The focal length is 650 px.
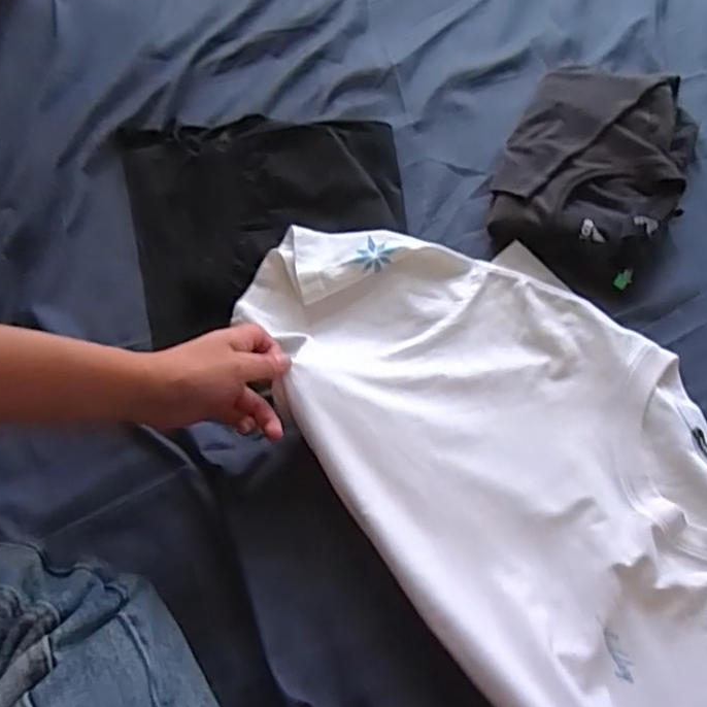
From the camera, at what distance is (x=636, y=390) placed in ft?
1.860

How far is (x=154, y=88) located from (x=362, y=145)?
0.769 ft

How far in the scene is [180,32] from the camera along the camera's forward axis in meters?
0.795

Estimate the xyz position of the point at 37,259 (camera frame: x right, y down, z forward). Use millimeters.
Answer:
(-297, -81, 667)

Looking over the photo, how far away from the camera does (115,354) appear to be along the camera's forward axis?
0.456m

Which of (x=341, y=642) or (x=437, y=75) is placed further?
(x=437, y=75)

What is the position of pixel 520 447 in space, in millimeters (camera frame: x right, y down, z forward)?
(149, 85, 552)

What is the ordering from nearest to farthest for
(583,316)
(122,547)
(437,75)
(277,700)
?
(277,700)
(122,547)
(583,316)
(437,75)

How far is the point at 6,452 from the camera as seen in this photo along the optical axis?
0.596 m

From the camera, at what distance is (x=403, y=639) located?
0.486m

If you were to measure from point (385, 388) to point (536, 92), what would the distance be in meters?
0.380

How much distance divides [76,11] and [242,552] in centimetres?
64.5

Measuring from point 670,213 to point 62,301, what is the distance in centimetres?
59.0

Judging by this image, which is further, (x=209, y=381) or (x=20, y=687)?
(x=209, y=381)

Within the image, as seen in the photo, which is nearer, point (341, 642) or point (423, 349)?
point (341, 642)

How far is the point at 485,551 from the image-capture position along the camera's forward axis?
0.506m

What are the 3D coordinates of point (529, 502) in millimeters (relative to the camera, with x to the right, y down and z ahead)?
(151, 129, 528)

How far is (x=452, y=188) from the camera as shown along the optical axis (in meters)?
0.706

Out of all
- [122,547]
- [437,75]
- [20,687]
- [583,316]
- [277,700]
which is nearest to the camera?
[20,687]

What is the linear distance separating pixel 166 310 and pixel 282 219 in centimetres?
14.9

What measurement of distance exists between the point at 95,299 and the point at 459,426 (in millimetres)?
366

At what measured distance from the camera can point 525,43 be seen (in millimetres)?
785

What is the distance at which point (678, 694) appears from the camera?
0.448 metres
